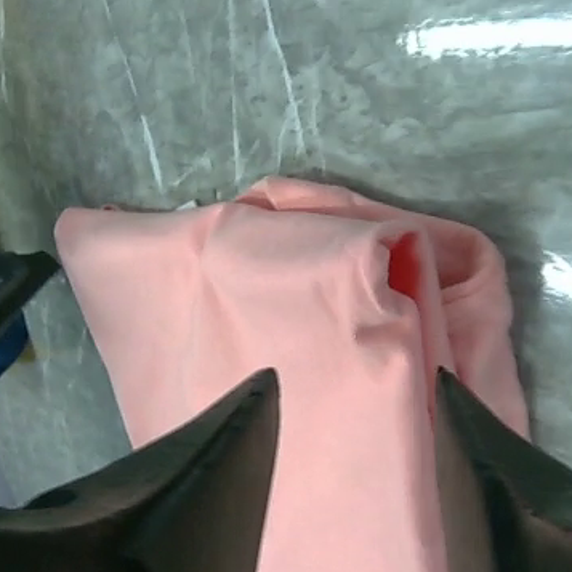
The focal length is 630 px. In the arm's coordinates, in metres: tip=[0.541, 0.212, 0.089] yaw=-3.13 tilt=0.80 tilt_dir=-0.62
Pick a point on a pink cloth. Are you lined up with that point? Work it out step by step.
Pink cloth: pixel (340, 290)
Spot straight below the gripper: (437, 331)
Offset right in the image ≈ -0.024 m
Offset up in the image ≈ 0.009 m
Image right, in the arm's axes = (cos(yaw), sin(yaw)) = (cos(-3.13), sin(-3.13)) = (-1.000, -0.012)
Image up, in the arm's axes = (-sin(yaw), cos(yaw)) = (0.012, -1.000)
Move = offset right × image right + offset up × image up = -0.024 × (-1.000, -0.012) + 0.009 × (0.012, -1.000) = (0.024, -0.009) m
New position = tip + move = (0.541, 0.212) + (0.024, -0.009) = (0.565, 0.203) m
Distance to move = √(0.024² + (-0.009)²) = 0.026 m
Lined up (within 0.02 m)? 0.026 ≥ 0.02, so no
